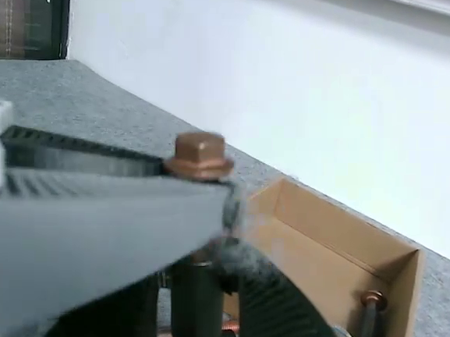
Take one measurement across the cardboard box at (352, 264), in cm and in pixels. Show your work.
Actual size ≈ 18.1 cm
Opposite edges: (278, 181), (412, 331)
Apparent size = √((412 - 278)² + (331 - 181)²) = 201 px
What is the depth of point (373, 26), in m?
0.391
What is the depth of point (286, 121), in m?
0.485
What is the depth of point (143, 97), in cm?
62.6
